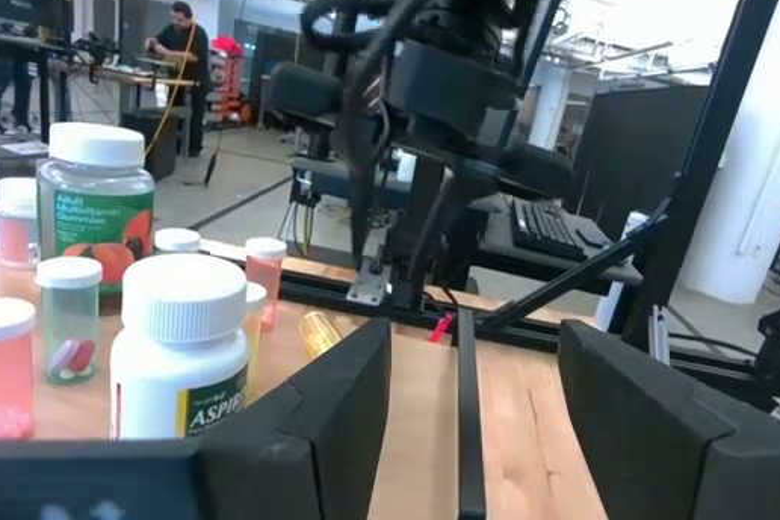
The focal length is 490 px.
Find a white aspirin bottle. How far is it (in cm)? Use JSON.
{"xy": [179, 362], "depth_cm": 17.9}
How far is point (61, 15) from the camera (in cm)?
335.8
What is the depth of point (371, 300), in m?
0.736
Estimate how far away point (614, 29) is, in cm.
468.0
